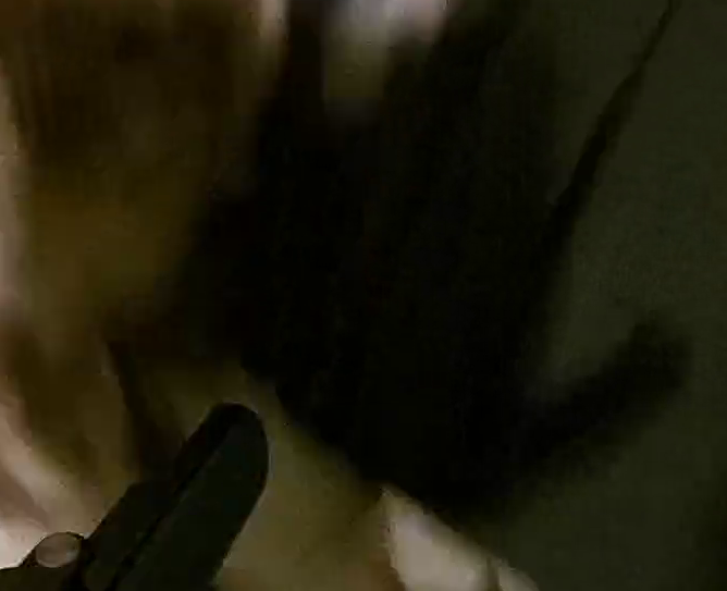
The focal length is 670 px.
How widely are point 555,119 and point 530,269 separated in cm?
4.3

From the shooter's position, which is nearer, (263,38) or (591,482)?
(263,38)

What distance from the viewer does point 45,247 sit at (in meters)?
0.13

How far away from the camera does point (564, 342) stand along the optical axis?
18.4cm

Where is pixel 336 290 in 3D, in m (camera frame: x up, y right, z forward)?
(0.001, -0.006, 0.160)

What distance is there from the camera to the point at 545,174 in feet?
0.57

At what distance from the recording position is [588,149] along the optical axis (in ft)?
0.59

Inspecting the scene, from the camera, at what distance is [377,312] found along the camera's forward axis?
0.16m

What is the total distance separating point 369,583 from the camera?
0.572ft

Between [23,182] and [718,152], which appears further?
[718,152]

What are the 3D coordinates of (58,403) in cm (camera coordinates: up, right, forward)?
(-2.5, -6.9, 13.7)

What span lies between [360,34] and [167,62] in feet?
0.16

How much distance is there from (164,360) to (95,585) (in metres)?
0.08

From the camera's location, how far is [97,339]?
0.456 ft

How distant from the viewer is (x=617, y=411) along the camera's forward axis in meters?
0.19

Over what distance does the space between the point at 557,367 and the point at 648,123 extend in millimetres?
80

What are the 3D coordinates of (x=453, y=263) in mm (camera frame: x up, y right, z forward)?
(8, 23, 170)

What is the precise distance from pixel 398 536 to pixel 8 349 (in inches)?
4.35

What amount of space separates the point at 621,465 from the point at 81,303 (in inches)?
6.38

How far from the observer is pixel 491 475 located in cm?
18.3
